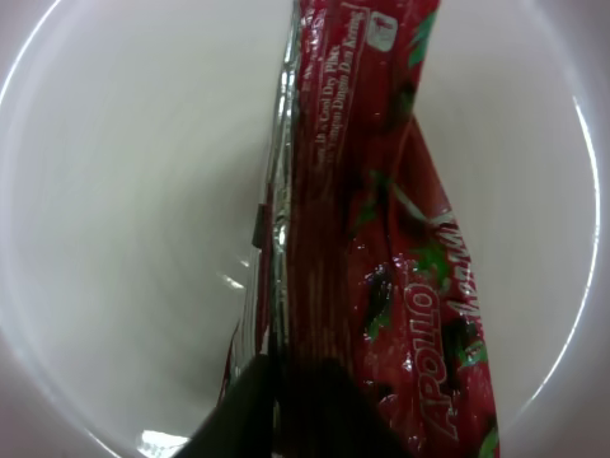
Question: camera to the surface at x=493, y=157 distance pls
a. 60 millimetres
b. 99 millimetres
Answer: b. 99 millimetres

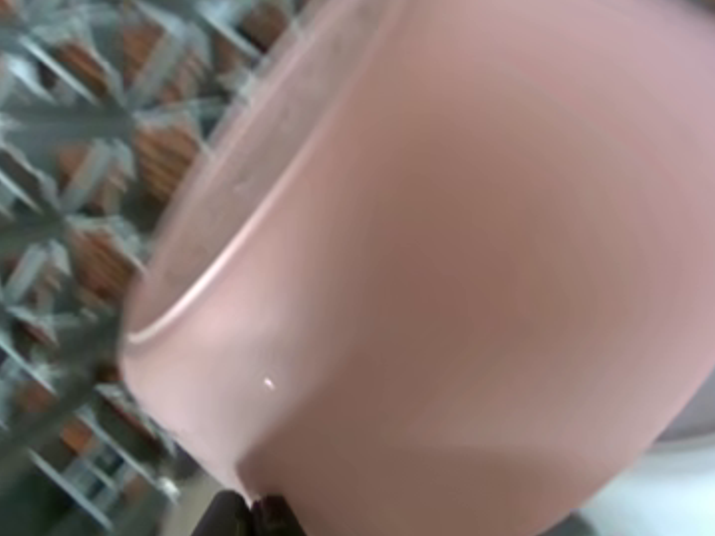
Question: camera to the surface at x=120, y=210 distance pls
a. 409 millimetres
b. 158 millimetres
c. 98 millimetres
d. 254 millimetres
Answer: d. 254 millimetres

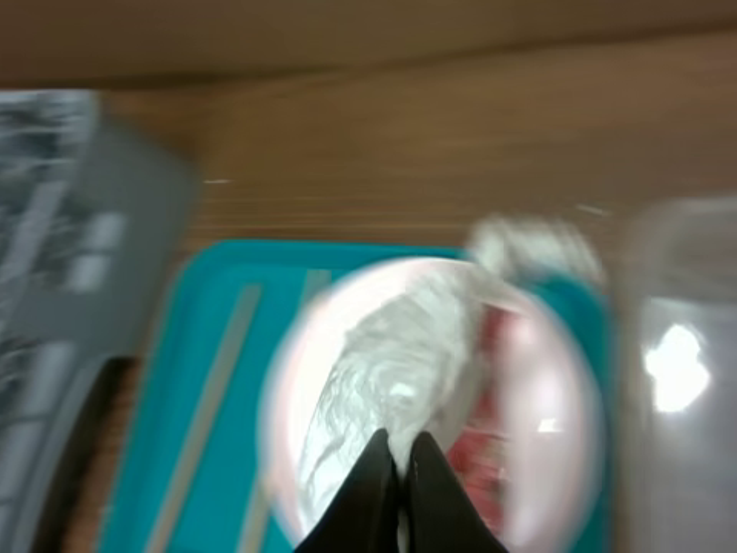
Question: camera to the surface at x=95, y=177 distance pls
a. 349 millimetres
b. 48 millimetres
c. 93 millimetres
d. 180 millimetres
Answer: a. 349 millimetres

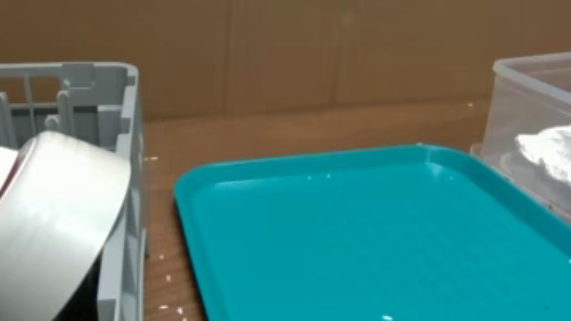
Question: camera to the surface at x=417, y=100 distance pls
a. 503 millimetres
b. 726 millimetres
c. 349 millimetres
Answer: b. 726 millimetres

